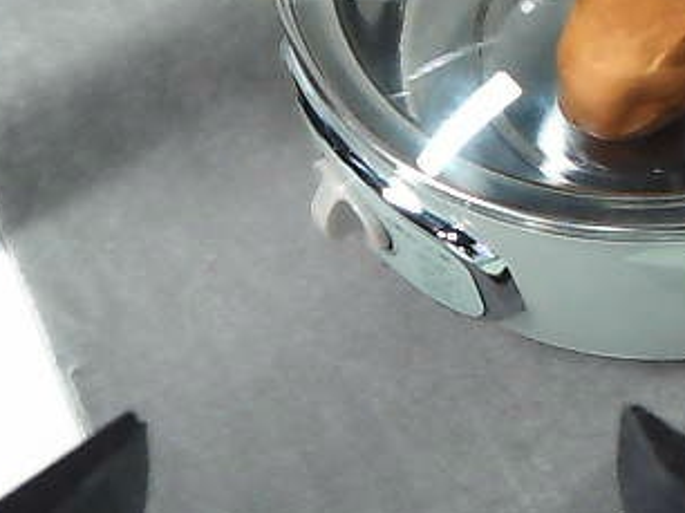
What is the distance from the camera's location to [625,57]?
32.1 centimetres

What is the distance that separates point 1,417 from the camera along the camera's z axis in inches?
17.78

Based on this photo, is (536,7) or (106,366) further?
(106,366)

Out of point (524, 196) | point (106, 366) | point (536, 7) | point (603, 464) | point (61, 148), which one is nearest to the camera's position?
point (524, 196)

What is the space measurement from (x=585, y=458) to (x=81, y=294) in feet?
0.759

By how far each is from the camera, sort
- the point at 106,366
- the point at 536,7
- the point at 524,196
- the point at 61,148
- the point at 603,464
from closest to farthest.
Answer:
the point at 524,196
the point at 603,464
the point at 536,7
the point at 106,366
the point at 61,148

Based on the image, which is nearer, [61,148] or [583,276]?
[583,276]

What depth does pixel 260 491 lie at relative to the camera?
0.409 meters

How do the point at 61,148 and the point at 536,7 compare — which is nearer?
the point at 536,7

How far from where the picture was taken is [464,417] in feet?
1.303

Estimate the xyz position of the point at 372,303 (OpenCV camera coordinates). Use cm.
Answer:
(1.3, 2.0, 42.3)

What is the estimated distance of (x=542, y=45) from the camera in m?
0.400

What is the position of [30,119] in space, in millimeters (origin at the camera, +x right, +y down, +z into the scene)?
(-155, -68, 506)

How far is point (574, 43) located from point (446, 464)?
167 mm

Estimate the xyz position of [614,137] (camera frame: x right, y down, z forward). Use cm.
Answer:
(9.4, -4.1, 34.5)

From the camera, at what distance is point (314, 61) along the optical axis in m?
0.314

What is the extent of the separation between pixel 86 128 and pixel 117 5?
0.231 ft

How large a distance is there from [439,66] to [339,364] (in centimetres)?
12.9

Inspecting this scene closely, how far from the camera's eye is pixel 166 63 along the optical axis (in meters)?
0.496

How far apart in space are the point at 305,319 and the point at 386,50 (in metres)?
0.118

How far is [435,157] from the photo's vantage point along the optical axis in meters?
0.293

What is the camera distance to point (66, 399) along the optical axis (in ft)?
1.465

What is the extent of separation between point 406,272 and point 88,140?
0.209 meters
